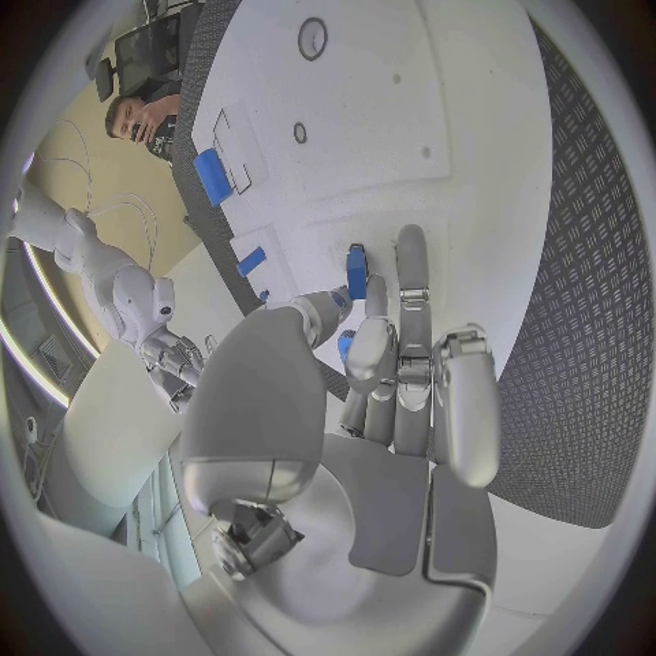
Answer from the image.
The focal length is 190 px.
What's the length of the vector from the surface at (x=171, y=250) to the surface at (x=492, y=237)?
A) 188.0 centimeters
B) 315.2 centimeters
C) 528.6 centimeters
B
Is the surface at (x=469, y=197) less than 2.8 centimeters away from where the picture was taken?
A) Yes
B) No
B
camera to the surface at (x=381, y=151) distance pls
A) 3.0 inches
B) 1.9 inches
A
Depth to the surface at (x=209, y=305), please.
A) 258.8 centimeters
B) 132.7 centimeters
B
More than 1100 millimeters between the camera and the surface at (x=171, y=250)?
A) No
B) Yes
B
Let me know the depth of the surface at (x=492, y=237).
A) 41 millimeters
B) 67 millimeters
B
